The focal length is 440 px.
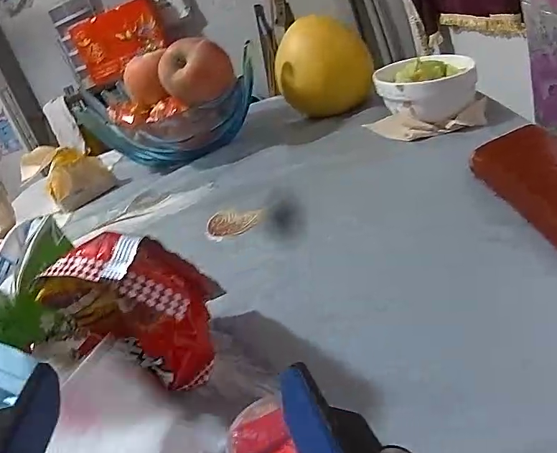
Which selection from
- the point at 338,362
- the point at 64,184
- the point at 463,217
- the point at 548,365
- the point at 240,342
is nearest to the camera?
the point at 548,365

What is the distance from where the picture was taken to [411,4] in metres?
0.959

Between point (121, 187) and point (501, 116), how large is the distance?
1.558 ft

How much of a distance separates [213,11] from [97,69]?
71.8 centimetres

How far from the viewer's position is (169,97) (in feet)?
1.721

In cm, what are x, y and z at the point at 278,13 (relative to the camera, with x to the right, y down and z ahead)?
(5.1, -112.7, 217.4)

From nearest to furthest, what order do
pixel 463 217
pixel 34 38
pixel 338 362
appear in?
pixel 338 362, pixel 463 217, pixel 34 38

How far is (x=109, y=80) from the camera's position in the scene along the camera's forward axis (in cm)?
200.8

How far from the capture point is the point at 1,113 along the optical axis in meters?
2.084

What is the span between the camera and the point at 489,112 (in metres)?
0.434

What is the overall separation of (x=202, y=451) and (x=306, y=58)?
0.453 metres

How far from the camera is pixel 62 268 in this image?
0.169 m

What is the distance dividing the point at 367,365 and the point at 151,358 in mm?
106

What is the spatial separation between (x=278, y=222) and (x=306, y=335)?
13.5cm

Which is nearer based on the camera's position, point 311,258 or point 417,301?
point 417,301

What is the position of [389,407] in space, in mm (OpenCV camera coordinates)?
(54, 80, 186)

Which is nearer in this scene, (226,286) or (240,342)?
(240,342)

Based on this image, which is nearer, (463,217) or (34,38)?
(463,217)

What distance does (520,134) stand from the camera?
314 mm

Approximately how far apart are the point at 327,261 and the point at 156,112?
0.334 m

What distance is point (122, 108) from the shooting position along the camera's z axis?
54.9cm

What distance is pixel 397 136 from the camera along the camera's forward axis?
0.438 meters

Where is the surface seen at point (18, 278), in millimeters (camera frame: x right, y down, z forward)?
(-126, 25, 188)
